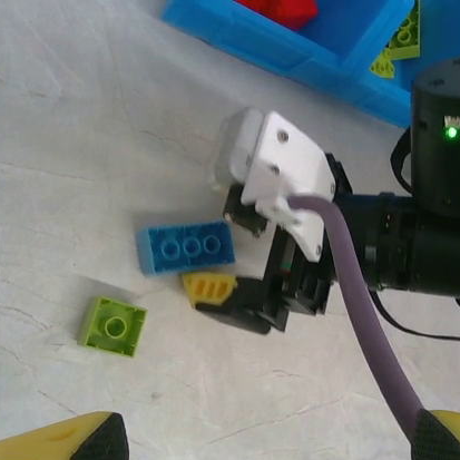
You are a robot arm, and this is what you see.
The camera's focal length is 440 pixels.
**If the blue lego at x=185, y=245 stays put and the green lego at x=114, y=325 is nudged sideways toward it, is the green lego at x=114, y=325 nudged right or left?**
Right

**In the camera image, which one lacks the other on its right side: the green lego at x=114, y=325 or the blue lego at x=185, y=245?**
The blue lego

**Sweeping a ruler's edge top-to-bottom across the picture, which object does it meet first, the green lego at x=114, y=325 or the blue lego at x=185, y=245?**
The blue lego

